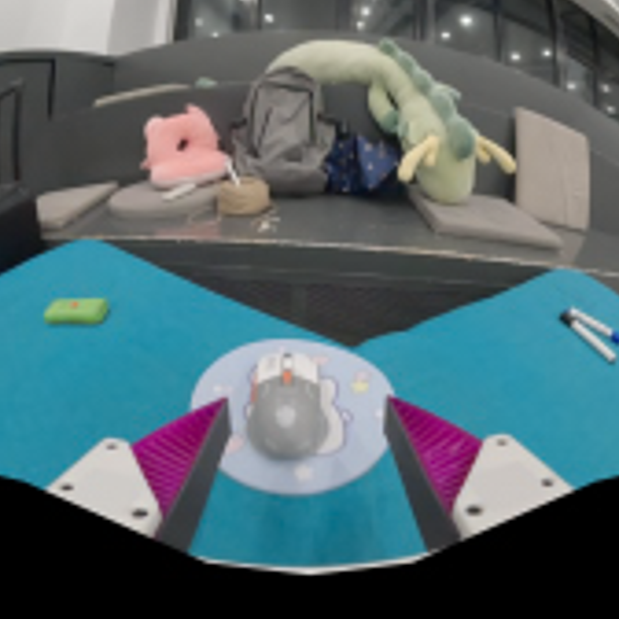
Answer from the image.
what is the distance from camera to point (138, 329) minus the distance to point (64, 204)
About -47.6 cm.
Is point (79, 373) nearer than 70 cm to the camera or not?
Yes.
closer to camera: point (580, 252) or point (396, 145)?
Point (580, 252).
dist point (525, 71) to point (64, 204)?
About 353.8 cm.
